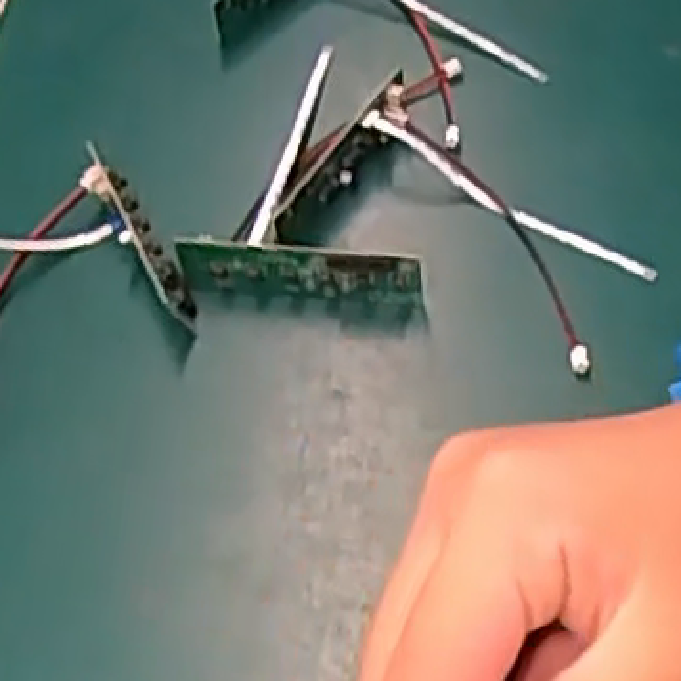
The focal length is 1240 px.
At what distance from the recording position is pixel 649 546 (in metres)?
0.220

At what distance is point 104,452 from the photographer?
39.7 cm

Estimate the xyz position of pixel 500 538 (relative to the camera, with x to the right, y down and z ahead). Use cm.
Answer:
(2.7, 3.4, 21.5)

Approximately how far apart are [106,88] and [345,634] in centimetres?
26.0

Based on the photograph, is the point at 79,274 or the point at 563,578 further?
the point at 79,274

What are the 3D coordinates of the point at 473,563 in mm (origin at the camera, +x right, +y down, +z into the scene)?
(23, 38, 214)

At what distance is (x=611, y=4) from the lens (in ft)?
1.610

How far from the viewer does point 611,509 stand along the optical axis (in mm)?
220

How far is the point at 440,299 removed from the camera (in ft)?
1.376

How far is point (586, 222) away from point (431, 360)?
0.246 ft

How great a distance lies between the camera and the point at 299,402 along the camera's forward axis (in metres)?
0.405

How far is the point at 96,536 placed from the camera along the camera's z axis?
15.07 inches

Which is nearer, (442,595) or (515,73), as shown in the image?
(442,595)

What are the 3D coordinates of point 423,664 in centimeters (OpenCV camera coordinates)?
(1.4, 5.4, 21.2)

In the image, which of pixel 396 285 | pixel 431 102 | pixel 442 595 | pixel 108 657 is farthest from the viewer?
pixel 431 102

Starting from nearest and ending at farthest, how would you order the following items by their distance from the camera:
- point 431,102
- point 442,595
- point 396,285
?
1. point 442,595
2. point 396,285
3. point 431,102

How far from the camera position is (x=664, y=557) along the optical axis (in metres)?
0.221

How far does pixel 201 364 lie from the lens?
421mm

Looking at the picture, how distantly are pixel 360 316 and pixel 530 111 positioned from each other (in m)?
0.108

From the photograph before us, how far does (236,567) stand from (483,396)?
0.092m

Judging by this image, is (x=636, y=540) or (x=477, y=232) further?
(x=477, y=232)

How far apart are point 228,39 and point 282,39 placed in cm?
2.2

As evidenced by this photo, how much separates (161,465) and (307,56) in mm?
192
